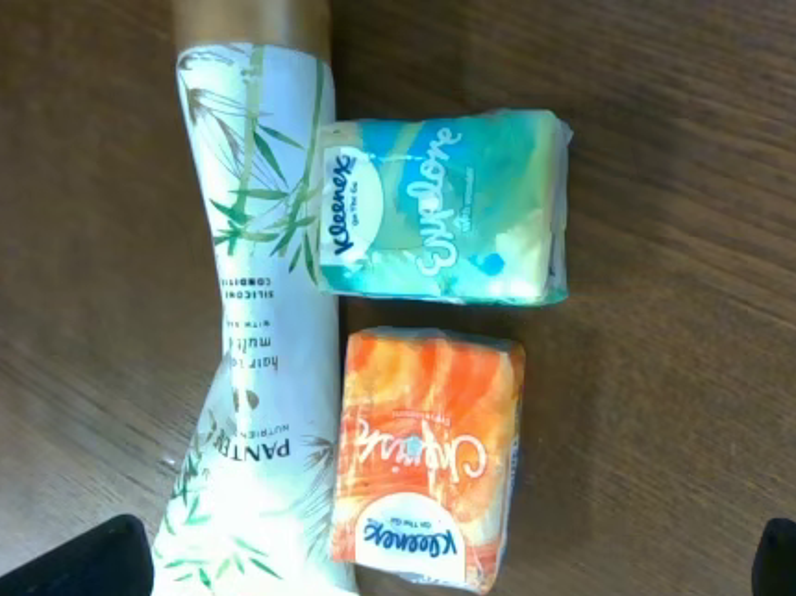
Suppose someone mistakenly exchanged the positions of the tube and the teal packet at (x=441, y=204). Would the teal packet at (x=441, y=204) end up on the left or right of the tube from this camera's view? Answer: left
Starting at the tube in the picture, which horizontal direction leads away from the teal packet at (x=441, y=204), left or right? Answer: left
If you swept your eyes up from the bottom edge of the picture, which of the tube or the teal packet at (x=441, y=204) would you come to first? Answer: the tube
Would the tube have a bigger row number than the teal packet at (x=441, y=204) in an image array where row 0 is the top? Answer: yes
